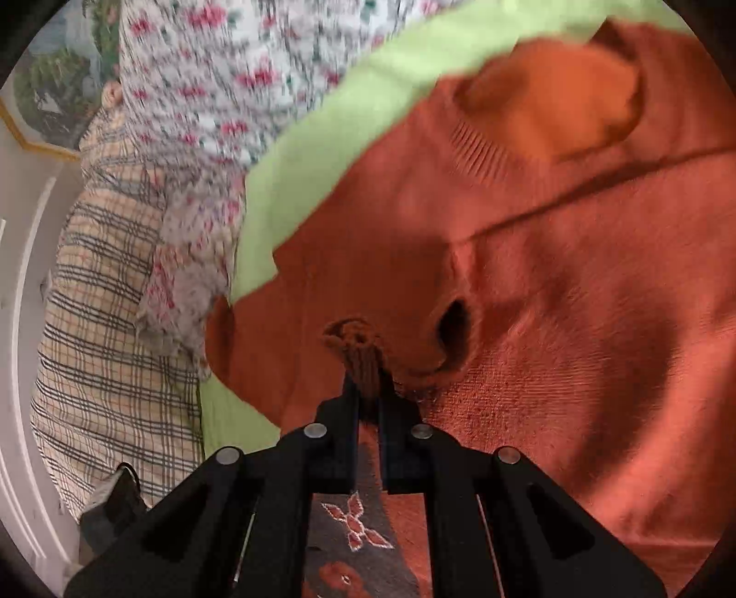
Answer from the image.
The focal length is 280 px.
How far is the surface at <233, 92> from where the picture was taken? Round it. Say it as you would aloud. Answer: ten inches
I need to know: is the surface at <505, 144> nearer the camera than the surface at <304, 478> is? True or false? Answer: false
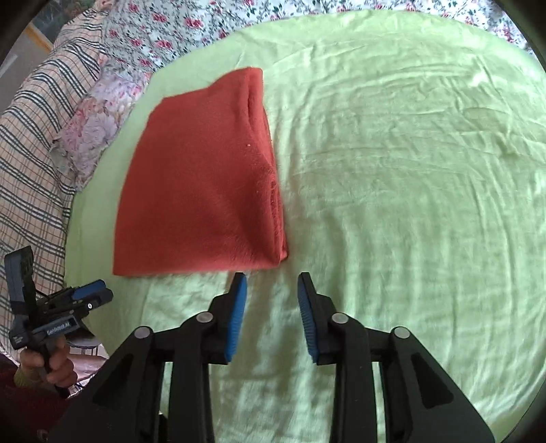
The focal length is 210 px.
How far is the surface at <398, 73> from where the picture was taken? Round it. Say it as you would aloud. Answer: seven inches
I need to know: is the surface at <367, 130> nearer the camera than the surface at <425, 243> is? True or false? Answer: false
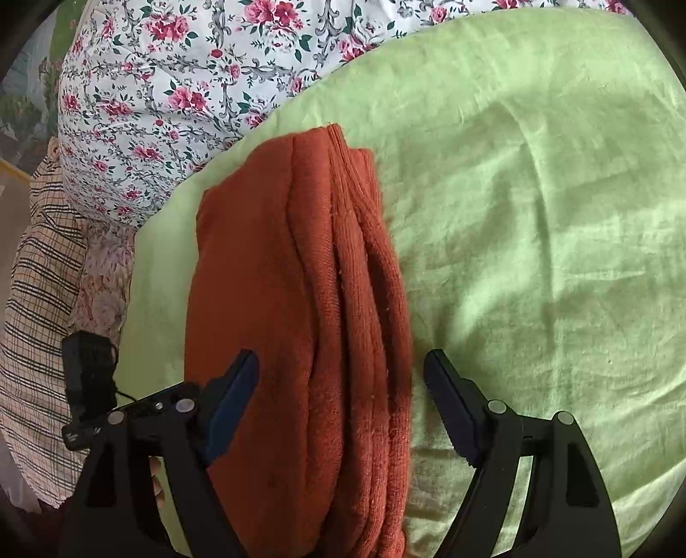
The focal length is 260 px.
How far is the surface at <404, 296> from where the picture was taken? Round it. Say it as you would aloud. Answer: five inches
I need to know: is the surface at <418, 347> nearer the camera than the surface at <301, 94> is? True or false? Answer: true
